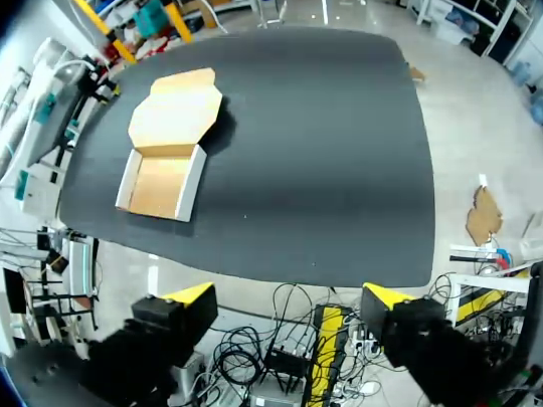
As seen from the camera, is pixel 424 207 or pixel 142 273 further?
pixel 142 273

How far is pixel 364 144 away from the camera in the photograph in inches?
14.13

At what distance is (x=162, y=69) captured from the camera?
0.544 m

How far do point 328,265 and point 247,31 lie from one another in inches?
28.00

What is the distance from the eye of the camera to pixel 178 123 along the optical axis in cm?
38.1

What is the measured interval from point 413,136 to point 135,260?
1.642m

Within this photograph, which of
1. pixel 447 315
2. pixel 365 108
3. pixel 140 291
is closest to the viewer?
pixel 365 108

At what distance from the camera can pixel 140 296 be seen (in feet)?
3.828

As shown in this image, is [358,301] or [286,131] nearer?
[286,131]

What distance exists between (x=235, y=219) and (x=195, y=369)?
39.39 inches

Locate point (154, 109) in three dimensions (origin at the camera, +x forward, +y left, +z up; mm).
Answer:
(399, 275, 218)

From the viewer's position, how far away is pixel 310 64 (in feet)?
1.411

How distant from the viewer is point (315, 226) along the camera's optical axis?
0.340 m

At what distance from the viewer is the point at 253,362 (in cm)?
84.5

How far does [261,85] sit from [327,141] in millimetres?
210

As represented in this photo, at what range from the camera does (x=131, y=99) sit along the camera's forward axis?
1.764 ft

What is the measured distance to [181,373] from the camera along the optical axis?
28.03 inches

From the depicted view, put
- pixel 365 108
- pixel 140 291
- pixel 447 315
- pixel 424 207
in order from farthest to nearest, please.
pixel 140 291
pixel 447 315
pixel 365 108
pixel 424 207

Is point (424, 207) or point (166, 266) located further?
point (166, 266)

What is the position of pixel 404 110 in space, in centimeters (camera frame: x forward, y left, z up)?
(36.2, -28.8, 20.9)

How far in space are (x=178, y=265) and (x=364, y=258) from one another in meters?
1.155

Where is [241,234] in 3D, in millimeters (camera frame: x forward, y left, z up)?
(359, 51, -54)

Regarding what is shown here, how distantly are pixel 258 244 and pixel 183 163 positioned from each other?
0.235 metres
